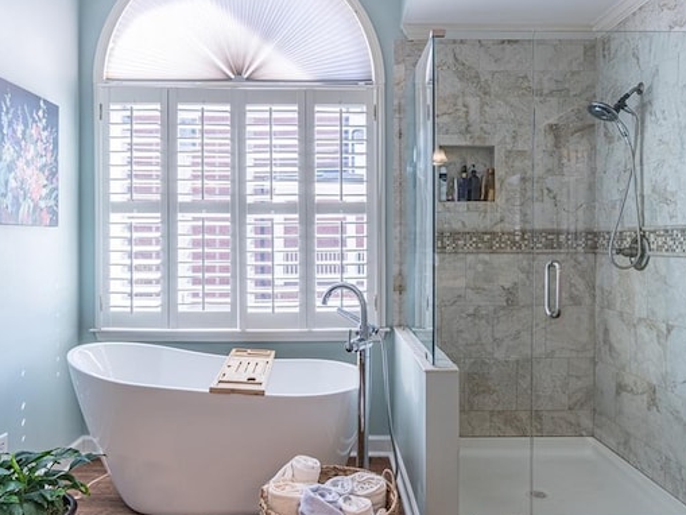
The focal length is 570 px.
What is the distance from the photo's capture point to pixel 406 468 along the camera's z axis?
8.94 feet

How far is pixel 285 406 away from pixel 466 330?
115 cm

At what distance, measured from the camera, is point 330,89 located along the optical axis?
129 inches

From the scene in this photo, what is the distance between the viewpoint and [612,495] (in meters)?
2.56

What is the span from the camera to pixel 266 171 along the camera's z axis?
3.27 m

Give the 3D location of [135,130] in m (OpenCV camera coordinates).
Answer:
(-1.20, -0.74, 3.26)

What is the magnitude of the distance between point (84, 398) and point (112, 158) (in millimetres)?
1453

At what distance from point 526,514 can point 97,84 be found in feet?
10.3

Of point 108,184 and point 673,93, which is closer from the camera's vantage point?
point 673,93

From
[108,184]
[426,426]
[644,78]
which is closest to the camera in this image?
[426,426]

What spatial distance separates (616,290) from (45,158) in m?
2.99

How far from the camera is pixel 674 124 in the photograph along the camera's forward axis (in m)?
2.54

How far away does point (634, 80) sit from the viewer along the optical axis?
2.76m

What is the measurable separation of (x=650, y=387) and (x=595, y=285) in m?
0.57

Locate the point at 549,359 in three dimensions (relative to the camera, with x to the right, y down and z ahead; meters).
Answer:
(1.12, 0.55, 3.09)

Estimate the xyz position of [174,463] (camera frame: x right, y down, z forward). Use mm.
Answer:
(-716, 872, 2417)

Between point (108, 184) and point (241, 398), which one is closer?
point (241, 398)

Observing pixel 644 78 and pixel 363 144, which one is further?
pixel 363 144

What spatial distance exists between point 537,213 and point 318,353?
1.46m

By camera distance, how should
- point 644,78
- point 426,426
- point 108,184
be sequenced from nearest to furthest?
point 426,426 < point 644,78 < point 108,184

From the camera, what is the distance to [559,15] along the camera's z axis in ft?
10.2

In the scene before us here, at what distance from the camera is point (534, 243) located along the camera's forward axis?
3027 millimetres

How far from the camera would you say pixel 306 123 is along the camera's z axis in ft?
10.7
